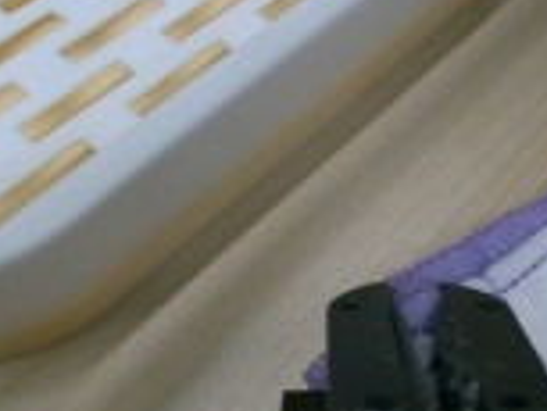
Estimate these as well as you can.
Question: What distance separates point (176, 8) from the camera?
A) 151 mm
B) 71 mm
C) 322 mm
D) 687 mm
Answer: A

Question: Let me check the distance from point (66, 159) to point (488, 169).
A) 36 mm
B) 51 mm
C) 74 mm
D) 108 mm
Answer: C

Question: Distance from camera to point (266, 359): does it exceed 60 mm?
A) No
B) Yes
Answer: B

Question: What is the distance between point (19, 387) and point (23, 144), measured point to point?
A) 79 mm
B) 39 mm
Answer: B

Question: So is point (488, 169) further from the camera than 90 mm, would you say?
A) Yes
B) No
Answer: A

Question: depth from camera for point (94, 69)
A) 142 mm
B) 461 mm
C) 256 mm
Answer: A

